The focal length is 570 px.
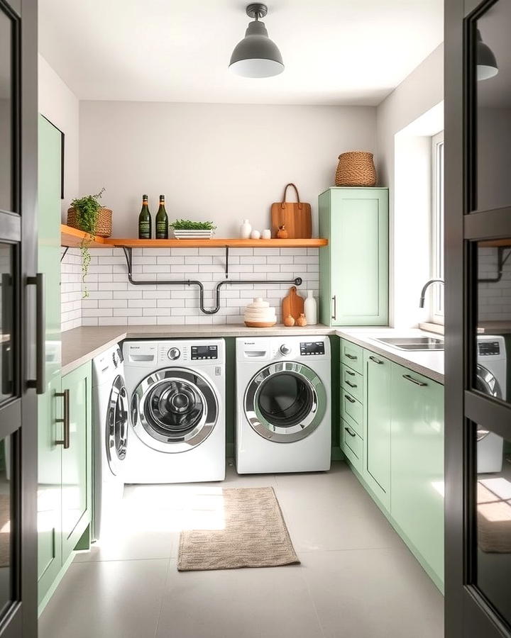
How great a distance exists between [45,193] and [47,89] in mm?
1812

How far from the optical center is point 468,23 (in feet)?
4.16

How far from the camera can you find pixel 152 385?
368 cm

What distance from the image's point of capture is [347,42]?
10.7ft

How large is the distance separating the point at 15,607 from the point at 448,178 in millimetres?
1428

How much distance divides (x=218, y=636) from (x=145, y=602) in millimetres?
396

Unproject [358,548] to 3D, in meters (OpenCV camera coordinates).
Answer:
(0.51, 1.13, 2.80)

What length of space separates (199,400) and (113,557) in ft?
4.04

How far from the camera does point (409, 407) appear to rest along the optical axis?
8.52 ft

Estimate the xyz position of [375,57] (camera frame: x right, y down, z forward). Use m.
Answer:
(0.74, -1.61, 3.48)

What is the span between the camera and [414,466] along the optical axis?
2512 millimetres

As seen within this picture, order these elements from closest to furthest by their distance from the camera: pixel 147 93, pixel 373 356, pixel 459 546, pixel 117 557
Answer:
pixel 459 546 < pixel 117 557 < pixel 373 356 < pixel 147 93

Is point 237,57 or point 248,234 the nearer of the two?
point 237,57

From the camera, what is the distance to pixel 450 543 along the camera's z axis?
142cm

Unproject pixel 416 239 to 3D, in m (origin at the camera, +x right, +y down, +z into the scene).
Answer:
(1.17, -0.58, 4.12)

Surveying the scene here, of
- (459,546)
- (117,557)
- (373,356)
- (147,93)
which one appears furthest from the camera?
(147,93)

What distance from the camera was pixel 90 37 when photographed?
3197mm

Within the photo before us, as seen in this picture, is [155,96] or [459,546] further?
[155,96]

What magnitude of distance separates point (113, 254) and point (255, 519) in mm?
2314

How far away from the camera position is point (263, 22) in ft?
9.82

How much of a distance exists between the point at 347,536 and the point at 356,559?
25cm

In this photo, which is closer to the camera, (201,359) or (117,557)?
(117,557)

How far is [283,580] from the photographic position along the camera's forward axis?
2504 mm
